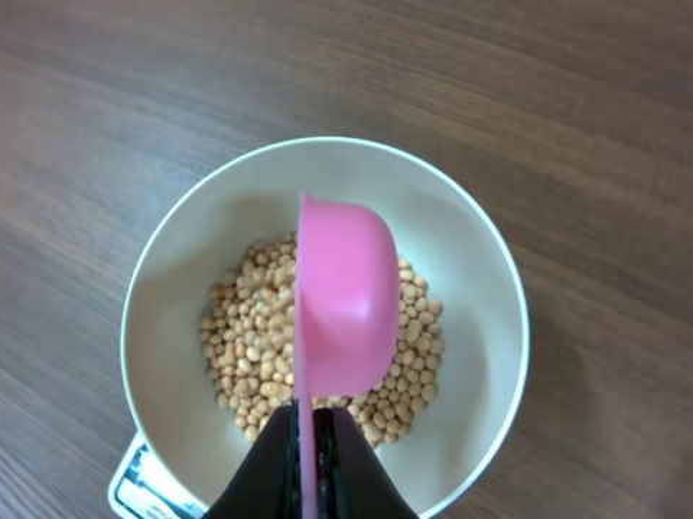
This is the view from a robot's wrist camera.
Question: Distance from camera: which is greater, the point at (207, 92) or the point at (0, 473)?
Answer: point at (207, 92)

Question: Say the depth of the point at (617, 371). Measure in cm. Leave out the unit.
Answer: 27.1

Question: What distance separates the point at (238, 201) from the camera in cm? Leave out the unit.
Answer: 23.0

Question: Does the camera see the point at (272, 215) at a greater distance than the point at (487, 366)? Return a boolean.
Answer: true

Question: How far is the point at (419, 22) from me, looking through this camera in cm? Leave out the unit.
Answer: 35.4

